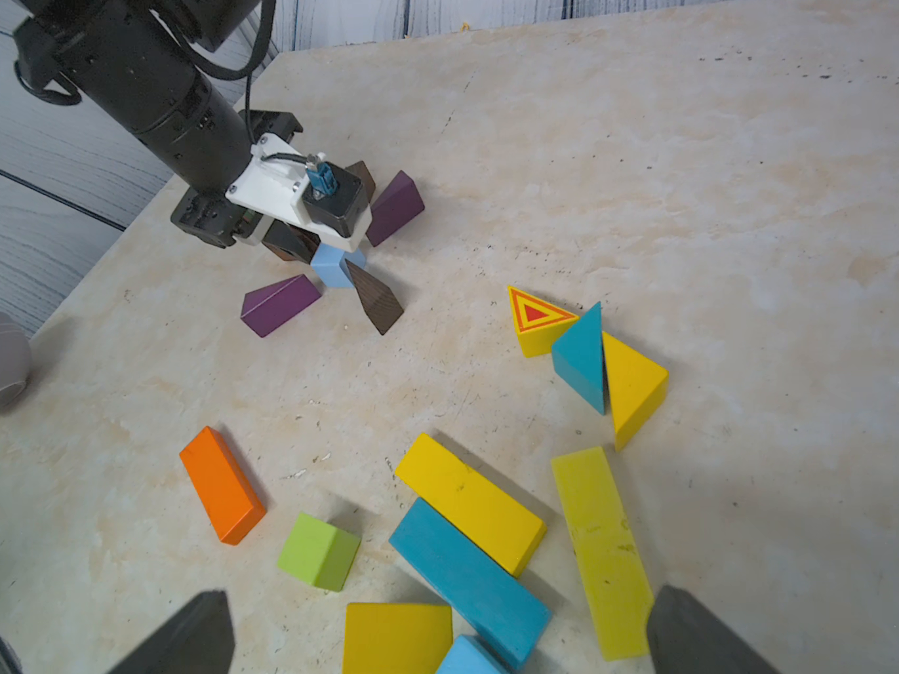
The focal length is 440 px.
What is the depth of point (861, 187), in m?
0.268
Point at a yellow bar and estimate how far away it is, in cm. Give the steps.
Position in the image: (502, 527)
Opposite edges: (410, 449), (532, 552)
Span in the image = sqrt((532 - 410)^2 + (552 - 449)^2) = 160 px
Actual span ≈ 8.7 cm
Depth = focal length * actual span / span in the image = 440 * 8.7 / 160 = 23.9 cm
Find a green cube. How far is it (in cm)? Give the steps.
Position in the image: (319, 551)
Opposite edges: (287, 540), (350, 567)
Span in the image = sqrt((350 - 287)^2 + (567 - 540)^2) = 69 px
Actual span ≈ 3.8 cm
Depth = focal length * actual span / span in the image = 440 * 3.8 / 69 = 24.2 cm
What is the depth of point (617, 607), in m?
0.198
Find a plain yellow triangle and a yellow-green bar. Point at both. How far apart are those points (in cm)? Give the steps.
Plain yellow triangle: at (633, 374), depth ≈ 23.2 cm
Yellow-green bar: at (612, 571), depth ≈ 20.5 cm
Difference across the image ≈ 8.6 cm
Depth difference = 23.2 - 20.5 = 2.7 cm
Straight-line distance = sqrt(difference across the image^2 + depth difference^2) = sqrt(8.6^2 + 2.7^2) = 9.0 cm
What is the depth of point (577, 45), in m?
0.435
